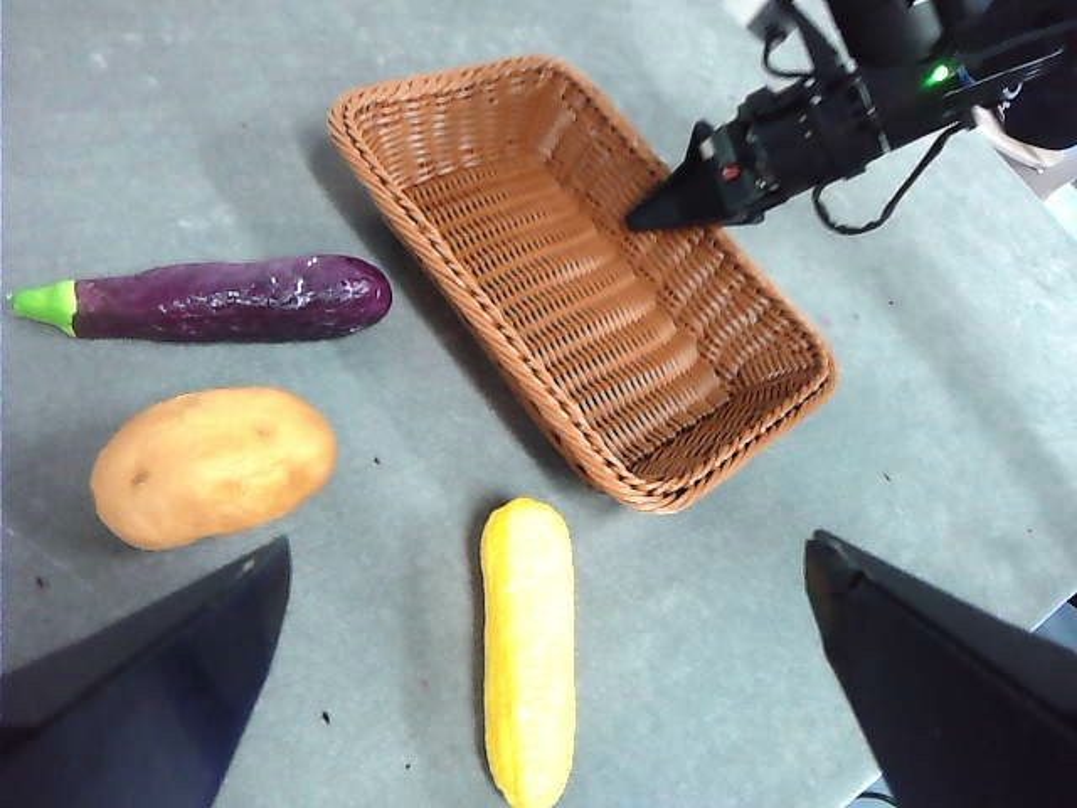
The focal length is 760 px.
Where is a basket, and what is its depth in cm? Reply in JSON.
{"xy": [507, 118], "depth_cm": 52.2}
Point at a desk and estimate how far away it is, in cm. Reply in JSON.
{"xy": [170, 137], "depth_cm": 44.7}
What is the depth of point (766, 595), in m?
0.44
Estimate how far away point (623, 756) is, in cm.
35.7
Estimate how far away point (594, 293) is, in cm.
50.1
